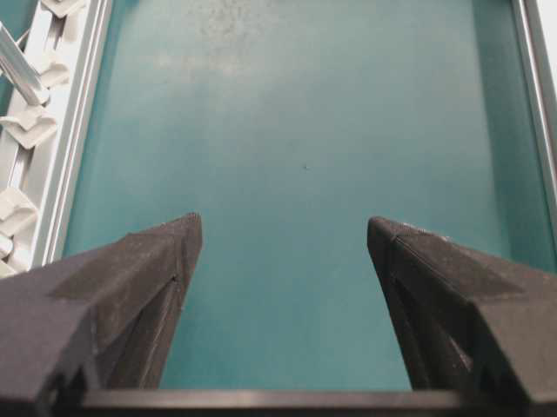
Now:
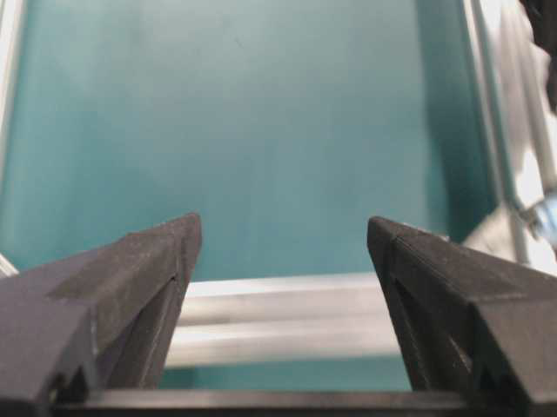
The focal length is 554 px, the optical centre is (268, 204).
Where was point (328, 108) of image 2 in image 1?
hidden
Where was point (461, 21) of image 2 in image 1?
[540, 163]
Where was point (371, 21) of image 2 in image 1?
[445, 156]
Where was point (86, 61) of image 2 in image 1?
[149, 178]
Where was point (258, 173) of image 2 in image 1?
[321, 314]
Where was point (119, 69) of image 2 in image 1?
[182, 189]
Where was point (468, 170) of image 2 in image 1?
hidden
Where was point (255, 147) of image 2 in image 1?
[319, 285]
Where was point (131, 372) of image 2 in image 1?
on the gripper
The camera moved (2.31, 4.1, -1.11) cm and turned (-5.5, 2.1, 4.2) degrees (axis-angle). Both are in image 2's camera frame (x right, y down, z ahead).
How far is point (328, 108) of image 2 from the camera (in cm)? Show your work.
In image 1: hidden, so can't triangulate
Estimated depth ≈ 28.6 cm
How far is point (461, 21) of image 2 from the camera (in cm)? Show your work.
In image 1: (540, 163)
Lens distortion: small
Without the rotation = (540, 163) rotated by (5.5, -2.1, -4.2) degrees = (513, 91)
Shift in y = 91 - 21 = 70 px
Pixels from centre = 91 - 204 = -113 px
Depth = (focal length * move down - pixels from centre * move ahead) / shift = (554 * 4.1 - (-113) * (-1.11)) / 70 = (2271.4 - 125.43) / 70 = 2145.97 / 70 = 30.7 cm
